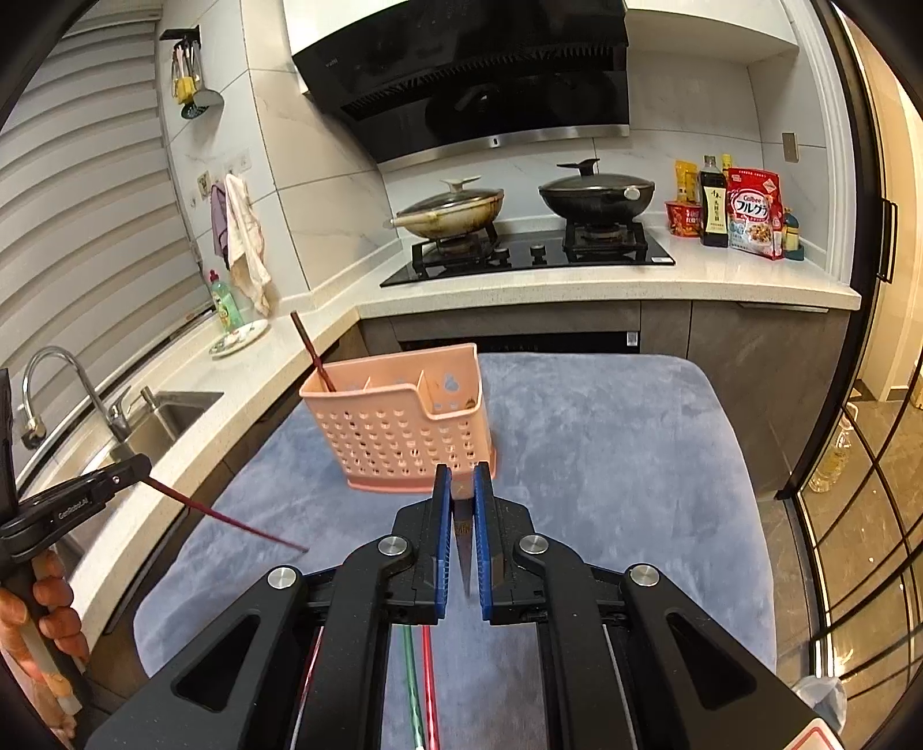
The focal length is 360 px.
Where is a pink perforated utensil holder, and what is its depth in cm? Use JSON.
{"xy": [398, 420], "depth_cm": 34.2}
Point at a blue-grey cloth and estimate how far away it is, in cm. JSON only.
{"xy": [606, 450], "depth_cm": 39.1}
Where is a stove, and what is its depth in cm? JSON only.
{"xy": [531, 254], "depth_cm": 82.1}
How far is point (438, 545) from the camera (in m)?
0.077
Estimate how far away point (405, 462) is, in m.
0.380
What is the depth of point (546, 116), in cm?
84.6
